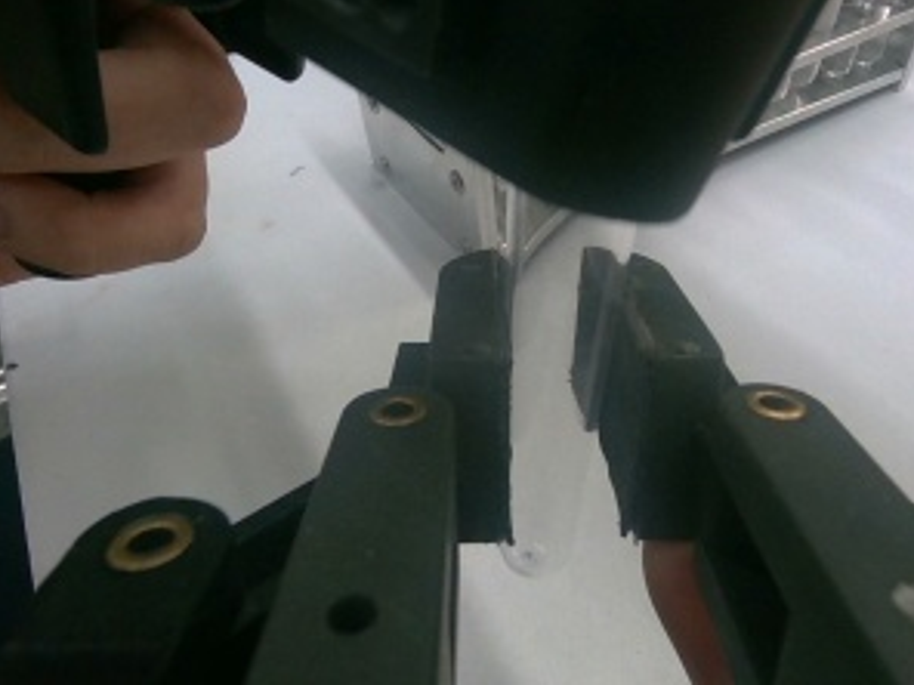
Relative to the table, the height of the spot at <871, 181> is 0 inches.
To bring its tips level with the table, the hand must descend 3 inches.
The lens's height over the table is 7 inches.
